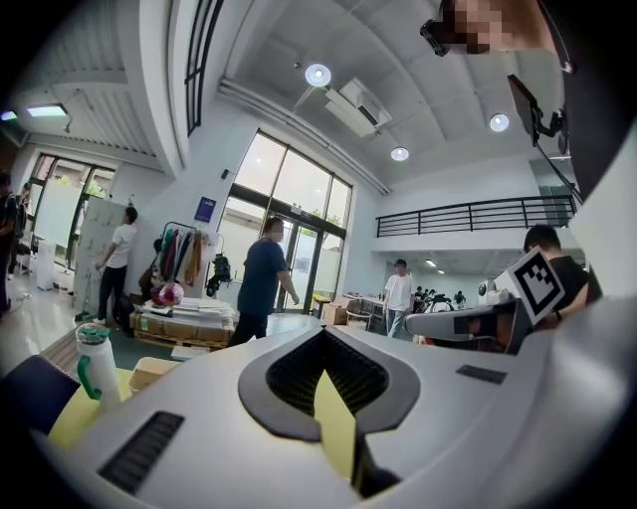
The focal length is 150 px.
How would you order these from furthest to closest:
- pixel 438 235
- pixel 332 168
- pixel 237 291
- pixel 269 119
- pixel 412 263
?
pixel 412 263
pixel 332 168
pixel 438 235
pixel 269 119
pixel 237 291

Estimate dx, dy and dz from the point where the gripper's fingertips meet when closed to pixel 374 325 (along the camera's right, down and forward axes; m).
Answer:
(1.361, 1.830, 3.424)

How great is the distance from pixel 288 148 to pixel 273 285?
394.6 cm

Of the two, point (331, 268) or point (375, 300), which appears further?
point (331, 268)

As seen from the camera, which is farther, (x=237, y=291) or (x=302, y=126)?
(x=302, y=126)

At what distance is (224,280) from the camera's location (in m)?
2.320

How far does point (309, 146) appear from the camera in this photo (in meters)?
3.715

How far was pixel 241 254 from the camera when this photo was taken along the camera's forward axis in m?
3.058

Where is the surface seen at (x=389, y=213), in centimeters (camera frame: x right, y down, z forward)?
(248.5, -143.5, 513.0)

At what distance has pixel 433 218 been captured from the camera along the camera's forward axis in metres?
3.892

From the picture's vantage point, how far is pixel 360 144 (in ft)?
13.799

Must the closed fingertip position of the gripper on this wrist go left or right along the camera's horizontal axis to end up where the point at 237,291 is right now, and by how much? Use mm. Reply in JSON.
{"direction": "left", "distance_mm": 1553}

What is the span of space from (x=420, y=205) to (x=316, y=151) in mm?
3669

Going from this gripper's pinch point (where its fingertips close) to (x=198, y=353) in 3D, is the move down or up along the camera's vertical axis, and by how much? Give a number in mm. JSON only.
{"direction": "down", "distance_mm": 1070}

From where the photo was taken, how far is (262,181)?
130.59 inches

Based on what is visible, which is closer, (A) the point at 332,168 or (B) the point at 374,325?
(B) the point at 374,325

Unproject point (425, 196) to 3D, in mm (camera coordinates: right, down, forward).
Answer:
(3391, -1837, 4184)

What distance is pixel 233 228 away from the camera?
2965 mm

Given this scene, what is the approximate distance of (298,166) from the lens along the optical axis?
391.0cm

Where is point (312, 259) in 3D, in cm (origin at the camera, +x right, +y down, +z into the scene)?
(-25.8, 20.7, 414.1)

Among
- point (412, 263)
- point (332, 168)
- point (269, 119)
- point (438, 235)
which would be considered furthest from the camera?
point (412, 263)

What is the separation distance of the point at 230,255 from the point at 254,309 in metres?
2.046

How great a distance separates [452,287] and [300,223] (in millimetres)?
5980

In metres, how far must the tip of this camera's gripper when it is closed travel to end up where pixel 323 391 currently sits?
0.656

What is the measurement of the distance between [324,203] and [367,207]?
1740 millimetres

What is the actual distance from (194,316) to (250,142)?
366.6 centimetres

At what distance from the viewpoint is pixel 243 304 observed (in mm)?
1381
